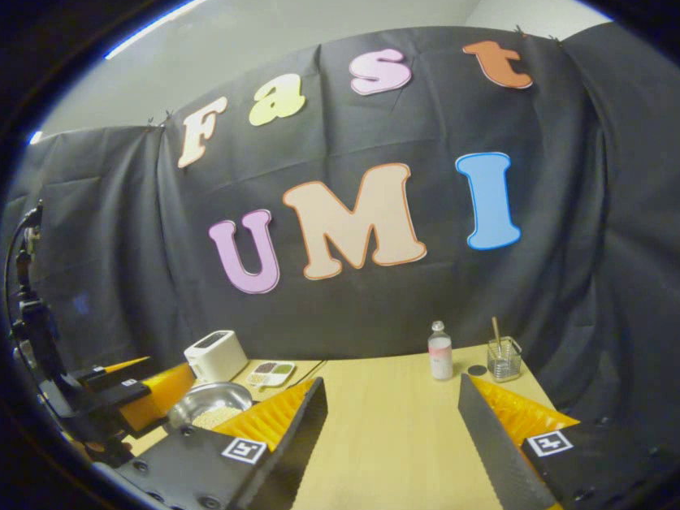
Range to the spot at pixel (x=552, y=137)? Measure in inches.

19.6 inches

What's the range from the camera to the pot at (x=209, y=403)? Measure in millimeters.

561 millimeters

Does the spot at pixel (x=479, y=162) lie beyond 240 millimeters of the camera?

yes

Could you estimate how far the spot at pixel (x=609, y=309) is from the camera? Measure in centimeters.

44.4 centimeters

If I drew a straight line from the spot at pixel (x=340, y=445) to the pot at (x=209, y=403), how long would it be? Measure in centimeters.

40.2 centimeters

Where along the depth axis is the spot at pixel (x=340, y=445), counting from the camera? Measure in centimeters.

41.9 centimeters

